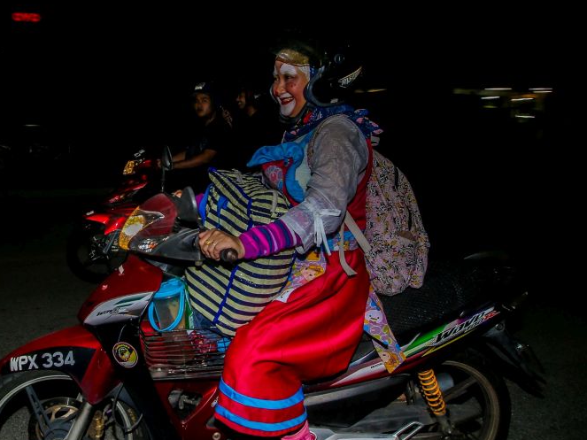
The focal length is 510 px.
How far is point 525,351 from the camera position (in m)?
2.60

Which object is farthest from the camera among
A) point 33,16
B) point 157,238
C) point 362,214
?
point 33,16

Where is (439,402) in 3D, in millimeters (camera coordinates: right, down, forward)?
(699, 883, 2499)

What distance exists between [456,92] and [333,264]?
17.7m

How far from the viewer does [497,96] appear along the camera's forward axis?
20509 mm

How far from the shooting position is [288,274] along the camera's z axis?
6.83 ft

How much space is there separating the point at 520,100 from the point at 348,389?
20.2 m

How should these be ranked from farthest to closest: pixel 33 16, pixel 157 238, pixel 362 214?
pixel 33 16 → pixel 362 214 → pixel 157 238

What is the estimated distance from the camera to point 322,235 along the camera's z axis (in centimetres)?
187

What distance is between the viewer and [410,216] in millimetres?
2403

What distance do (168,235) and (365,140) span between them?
0.88m

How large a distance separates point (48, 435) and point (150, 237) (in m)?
1.14

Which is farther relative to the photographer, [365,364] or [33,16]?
[33,16]

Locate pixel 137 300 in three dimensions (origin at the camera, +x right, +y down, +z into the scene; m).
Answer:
(-0.63, 0.33, 1.99)

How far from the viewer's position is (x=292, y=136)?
2.27 meters

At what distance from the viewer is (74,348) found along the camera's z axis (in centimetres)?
207

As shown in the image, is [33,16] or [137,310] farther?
[33,16]

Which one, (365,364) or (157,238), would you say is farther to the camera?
(365,364)

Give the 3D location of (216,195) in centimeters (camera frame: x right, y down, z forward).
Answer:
(-30, -10, 197)

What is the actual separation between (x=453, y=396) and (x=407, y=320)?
60 cm

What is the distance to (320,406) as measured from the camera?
2219 millimetres

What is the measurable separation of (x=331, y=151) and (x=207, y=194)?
1.68 feet

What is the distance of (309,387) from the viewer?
221cm
